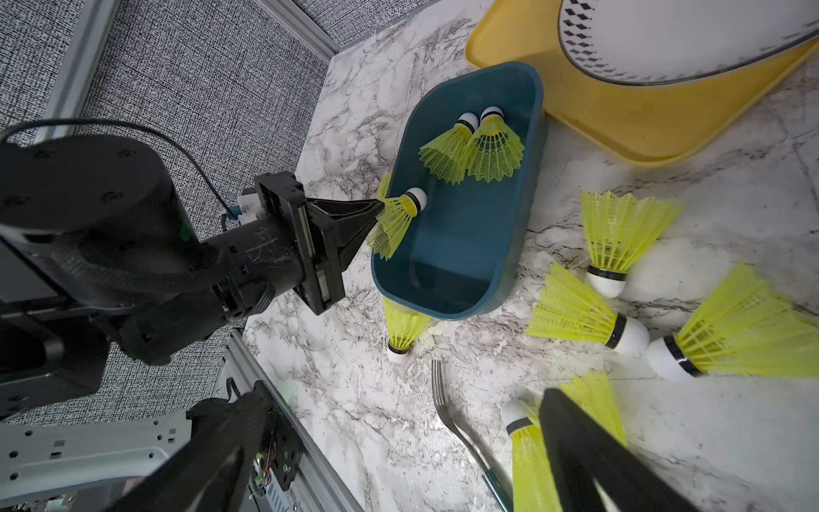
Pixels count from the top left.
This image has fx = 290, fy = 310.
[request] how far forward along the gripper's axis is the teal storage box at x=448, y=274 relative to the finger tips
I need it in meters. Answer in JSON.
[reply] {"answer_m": 0.235}
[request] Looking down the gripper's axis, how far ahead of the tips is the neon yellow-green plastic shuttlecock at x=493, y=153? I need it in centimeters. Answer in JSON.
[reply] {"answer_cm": 27.3}
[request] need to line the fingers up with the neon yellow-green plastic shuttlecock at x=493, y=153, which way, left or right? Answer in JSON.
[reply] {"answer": "right"}
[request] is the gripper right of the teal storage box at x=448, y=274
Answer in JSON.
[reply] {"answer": false}
